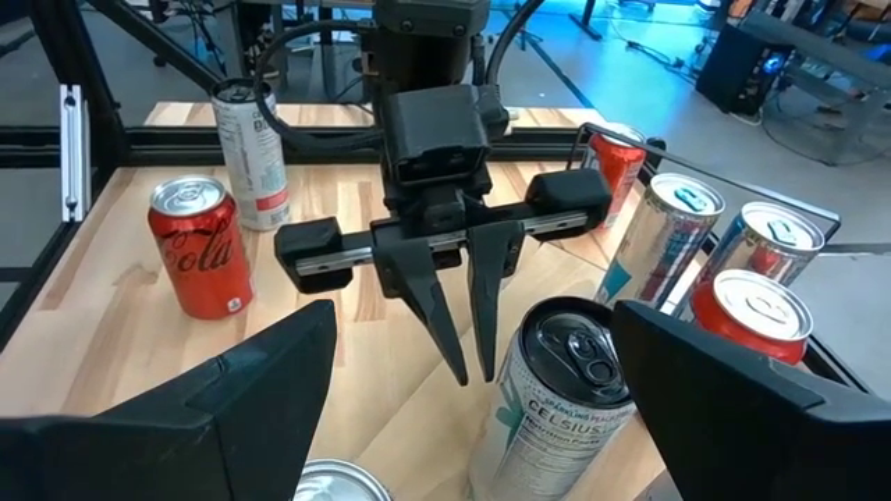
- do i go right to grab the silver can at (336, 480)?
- no
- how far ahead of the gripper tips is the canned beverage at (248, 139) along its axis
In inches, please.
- Still 13.7 inches.
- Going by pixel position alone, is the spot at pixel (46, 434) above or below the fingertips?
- The spot at pixel (46, 434) appears below the fingertips in the image.
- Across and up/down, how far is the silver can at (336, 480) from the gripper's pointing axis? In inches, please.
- Go 2.0 inches to the left and 3.3 inches down.
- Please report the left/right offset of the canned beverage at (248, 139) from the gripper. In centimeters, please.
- 19.9 centimeters to the left.
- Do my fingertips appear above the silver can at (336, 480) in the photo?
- Yes.
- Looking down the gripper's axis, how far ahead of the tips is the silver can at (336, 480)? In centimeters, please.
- Around 2.9 centimeters to go.
